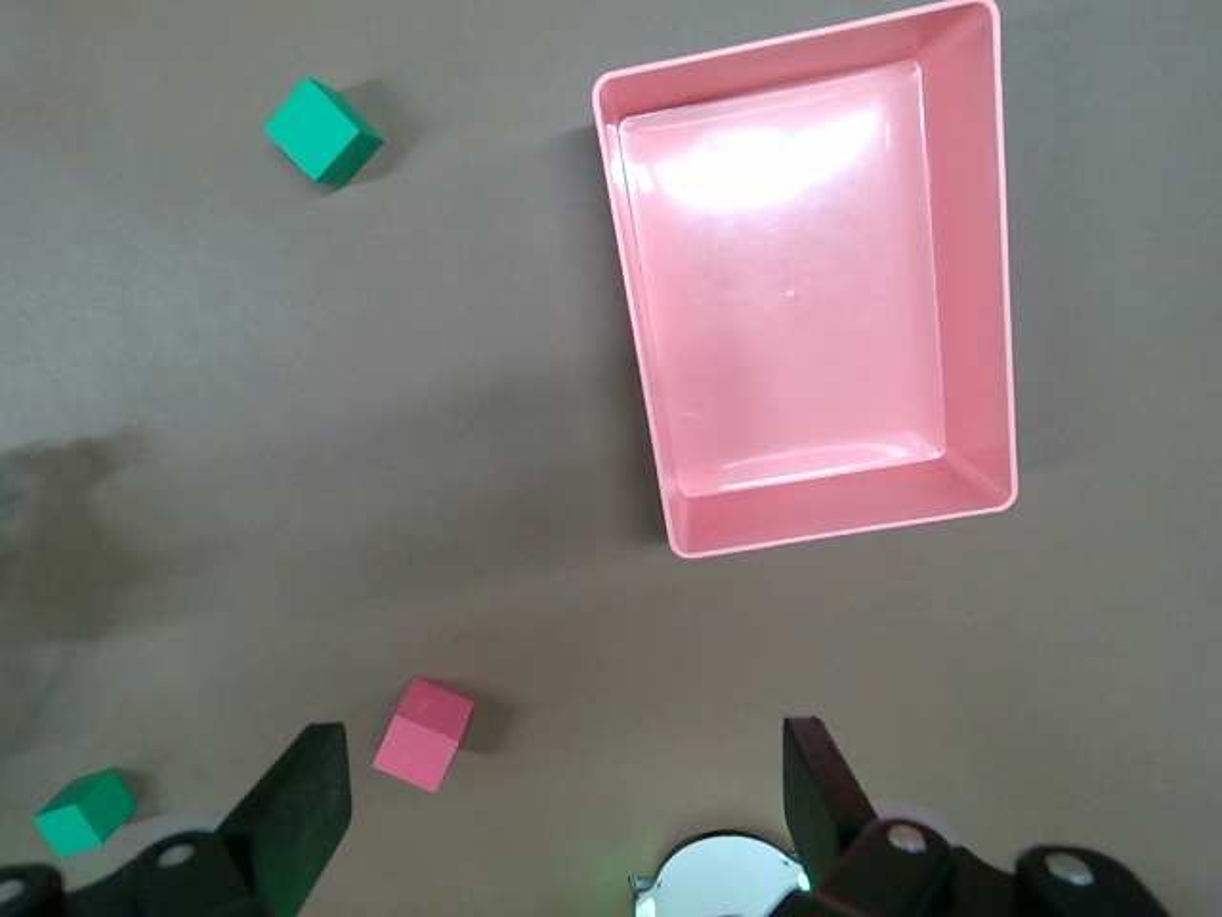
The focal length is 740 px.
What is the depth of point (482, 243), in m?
0.57
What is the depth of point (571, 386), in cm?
59.9
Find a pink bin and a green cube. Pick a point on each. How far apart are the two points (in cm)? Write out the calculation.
Pink bin: at (808, 182), depth: about 54.4 cm
Green cube: at (325, 134), depth: about 50.6 cm
Difference across the image: about 34.4 cm
Depth difference = 54.4 - 50.6 = 3.8 cm
Distance = sqrt(difference across the image^2 + depth difference^2) = sqrt(34.4^2 + 3.8^2) = 34.6 cm
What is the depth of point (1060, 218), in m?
0.54
